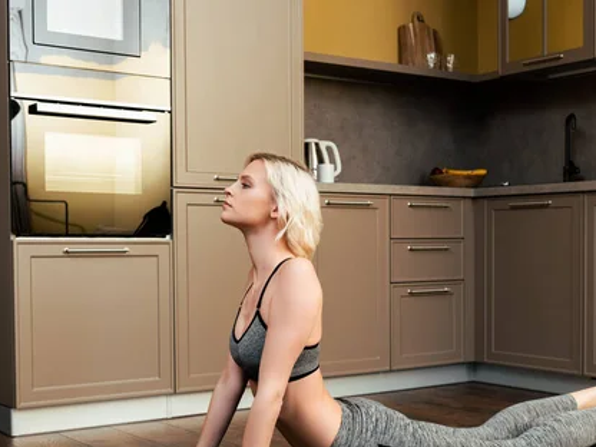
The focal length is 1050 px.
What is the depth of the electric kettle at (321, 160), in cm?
485.2
